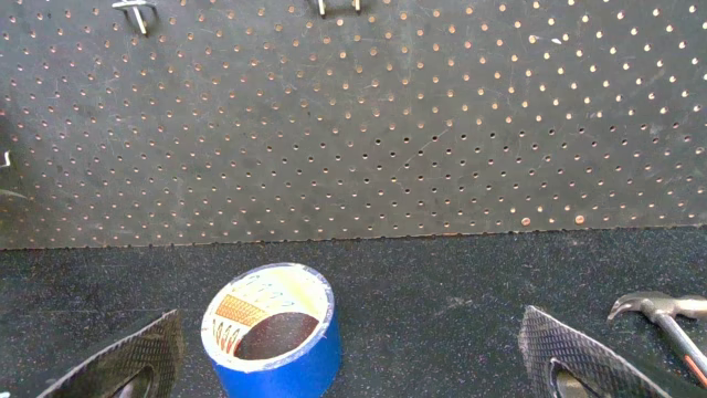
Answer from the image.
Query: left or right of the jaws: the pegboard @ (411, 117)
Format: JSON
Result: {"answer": "right"}
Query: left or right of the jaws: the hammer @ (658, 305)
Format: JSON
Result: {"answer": "right"}
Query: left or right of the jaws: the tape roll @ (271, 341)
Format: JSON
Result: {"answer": "left"}
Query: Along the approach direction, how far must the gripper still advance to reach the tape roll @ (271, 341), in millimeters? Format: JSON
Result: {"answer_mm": 121}
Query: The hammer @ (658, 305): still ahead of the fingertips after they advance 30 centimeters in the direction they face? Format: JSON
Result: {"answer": false}
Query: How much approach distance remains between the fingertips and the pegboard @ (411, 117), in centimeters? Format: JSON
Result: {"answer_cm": 24.8}
